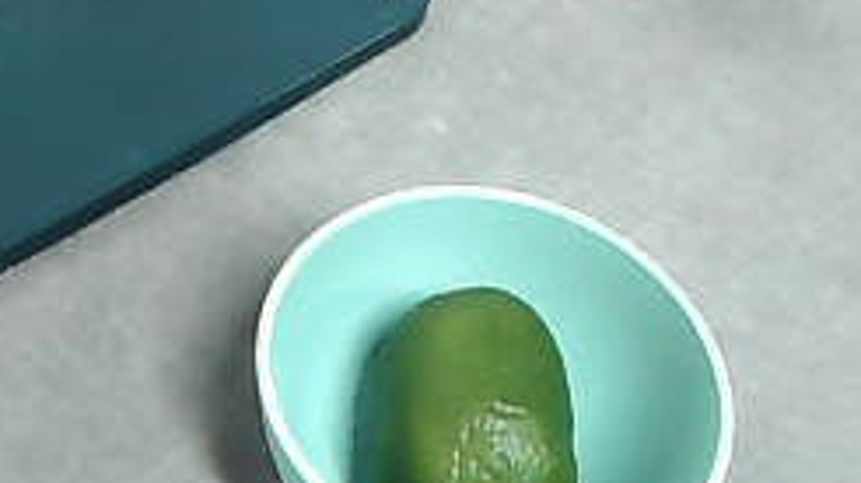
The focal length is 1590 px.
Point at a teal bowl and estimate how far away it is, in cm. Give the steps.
Position in the image: (656, 418)
Endpoints: (269, 450), (711, 340)
Size in the image = √((711 - 269)² + (450 - 340)²) = 455 px
Physical size ≈ 12.3 cm
Depth = focal length × physical size / size in the image = 1590 × 12.3 / 455 = 43.0 cm
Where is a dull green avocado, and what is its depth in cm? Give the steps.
Position in the image: (467, 470)
Endpoints: (358, 428), (572, 428)
Size in the image = 572 - 358 = 214 px
Physical size ≈ 5.7 cm
Depth = focal length × physical size / size in the image = 1590 × 5.7 / 214 = 42.4 cm
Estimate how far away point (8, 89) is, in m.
0.503
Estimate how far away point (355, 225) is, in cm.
42.8
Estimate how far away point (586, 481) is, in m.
0.430
